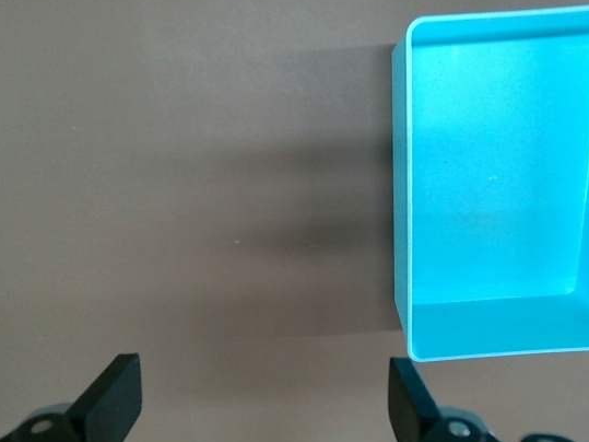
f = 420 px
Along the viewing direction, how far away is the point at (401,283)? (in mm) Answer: 449
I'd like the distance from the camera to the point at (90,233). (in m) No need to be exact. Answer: 0.49
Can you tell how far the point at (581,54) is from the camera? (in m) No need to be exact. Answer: 0.44
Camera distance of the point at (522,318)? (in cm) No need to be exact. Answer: 47
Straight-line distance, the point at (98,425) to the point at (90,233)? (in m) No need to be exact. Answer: 0.42
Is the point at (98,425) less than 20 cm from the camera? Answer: Yes.
